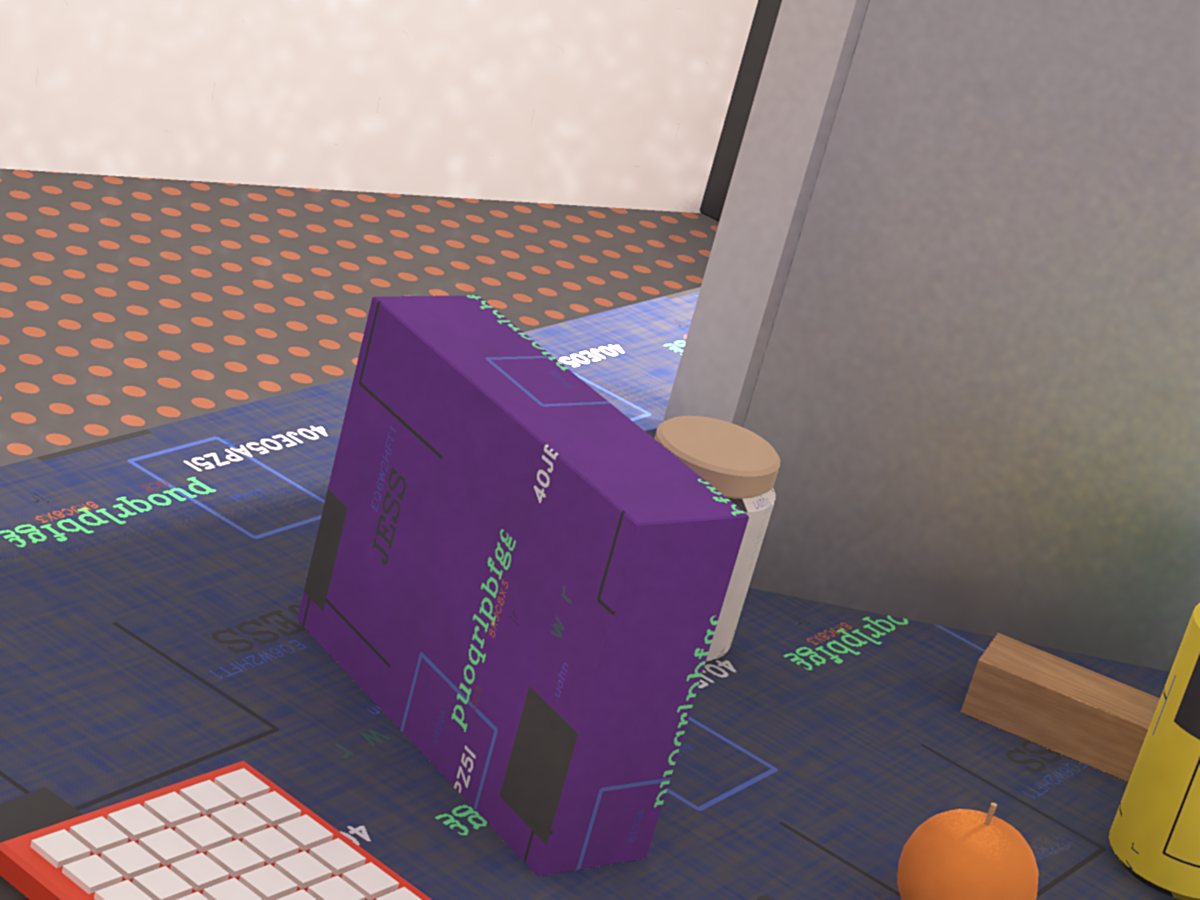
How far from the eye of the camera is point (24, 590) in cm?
126.8

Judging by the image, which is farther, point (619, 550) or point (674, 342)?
point (674, 342)

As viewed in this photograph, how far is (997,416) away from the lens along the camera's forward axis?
1428mm

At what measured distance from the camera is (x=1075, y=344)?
4.637 feet

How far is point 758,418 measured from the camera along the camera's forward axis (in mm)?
1421

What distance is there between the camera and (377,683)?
49.26 inches

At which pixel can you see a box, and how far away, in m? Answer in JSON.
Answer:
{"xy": [518, 579], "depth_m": 1.159}

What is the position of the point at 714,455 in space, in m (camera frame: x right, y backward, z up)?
(0.055, -1.327, -0.003)

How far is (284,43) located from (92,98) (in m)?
0.279

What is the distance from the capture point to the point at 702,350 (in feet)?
5.076

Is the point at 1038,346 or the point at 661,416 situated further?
the point at 661,416

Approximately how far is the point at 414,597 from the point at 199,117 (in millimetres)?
2702

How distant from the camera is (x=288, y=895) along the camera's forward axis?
1071 millimetres

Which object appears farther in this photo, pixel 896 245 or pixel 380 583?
pixel 896 245

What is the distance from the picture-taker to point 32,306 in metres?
3.344

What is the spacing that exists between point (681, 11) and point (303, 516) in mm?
2802

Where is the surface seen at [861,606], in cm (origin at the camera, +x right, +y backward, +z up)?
(13.8, -147.0, -8.3)

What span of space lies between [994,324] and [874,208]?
0.090m
